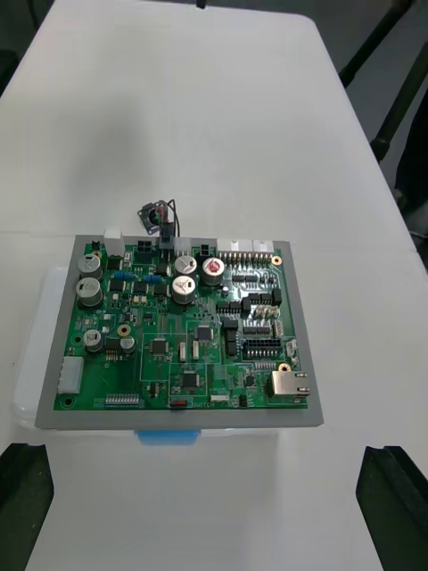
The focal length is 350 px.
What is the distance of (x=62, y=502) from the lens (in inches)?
12.68

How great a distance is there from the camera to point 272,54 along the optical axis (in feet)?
2.841

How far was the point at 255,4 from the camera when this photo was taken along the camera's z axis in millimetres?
2932

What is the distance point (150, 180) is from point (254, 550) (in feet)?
1.647

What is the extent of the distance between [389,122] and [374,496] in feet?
3.447

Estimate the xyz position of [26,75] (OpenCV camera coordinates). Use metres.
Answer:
(-0.379, -0.438, 0.719)

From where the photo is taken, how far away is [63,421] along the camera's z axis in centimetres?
22.7

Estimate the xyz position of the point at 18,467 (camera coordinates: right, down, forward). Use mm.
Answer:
(-40, 38, 73)

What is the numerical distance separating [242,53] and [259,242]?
761 millimetres

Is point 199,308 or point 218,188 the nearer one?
point 199,308

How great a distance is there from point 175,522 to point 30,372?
0.192 metres

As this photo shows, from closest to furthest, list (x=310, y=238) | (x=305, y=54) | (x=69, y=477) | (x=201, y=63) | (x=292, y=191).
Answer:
(x=69, y=477) < (x=310, y=238) < (x=292, y=191) < (x=201, y=63) < (x=305, y=54)

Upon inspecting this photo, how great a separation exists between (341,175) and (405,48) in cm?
305.4

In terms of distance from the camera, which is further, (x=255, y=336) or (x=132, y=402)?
(x=255, y=336)

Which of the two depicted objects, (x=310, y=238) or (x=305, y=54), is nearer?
(x=310, y=238)

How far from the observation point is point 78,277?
0.282m

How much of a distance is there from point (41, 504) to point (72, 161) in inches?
23.28

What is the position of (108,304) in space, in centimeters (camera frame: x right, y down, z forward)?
(-7.9, 1.4, 27.4)

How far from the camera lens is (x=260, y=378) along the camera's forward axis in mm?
253

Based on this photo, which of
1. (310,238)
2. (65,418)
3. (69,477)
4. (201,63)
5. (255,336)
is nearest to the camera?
(65,418)

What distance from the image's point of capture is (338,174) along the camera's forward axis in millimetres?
626

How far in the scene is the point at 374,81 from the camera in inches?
96.50

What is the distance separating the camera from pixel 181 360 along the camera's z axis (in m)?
0.253
